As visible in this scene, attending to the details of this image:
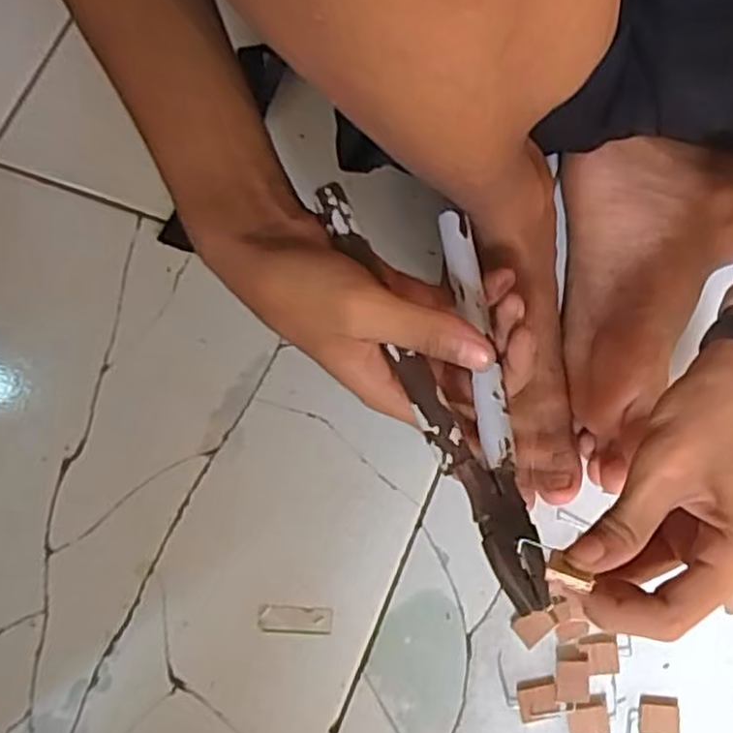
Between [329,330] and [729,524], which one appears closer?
[729,524]

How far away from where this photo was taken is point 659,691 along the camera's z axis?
41.7cm

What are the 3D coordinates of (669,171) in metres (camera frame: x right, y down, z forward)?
(0.196, -0.123, 0.461)

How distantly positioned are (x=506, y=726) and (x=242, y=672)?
0.167 meters

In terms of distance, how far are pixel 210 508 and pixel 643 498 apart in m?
0.311

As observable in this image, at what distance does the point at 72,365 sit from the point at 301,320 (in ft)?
0.912

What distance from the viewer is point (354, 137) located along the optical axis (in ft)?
1.517

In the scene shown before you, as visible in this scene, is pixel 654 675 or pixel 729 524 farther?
pixel 654 675

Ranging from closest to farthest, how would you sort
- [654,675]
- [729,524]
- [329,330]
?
[729,524]
[329,330]
[654,675]

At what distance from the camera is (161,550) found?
518 mm

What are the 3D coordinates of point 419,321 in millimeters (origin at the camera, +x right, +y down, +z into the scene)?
(28, -18, 345)

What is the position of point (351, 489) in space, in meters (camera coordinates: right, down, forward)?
(-0.004, 0.083, 0.502)

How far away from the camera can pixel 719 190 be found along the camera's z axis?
0.450 meters

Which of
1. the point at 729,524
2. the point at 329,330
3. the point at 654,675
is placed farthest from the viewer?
the point at 654,675

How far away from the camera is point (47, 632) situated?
51.8 cm

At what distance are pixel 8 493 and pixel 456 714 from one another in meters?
0.328

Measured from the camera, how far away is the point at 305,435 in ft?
1.708

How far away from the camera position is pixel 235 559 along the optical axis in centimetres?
50.6

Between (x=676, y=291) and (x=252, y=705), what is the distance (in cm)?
36.5

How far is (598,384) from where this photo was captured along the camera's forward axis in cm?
43.5

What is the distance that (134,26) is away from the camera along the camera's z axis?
38.6 centimetres

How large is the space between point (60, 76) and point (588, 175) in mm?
413
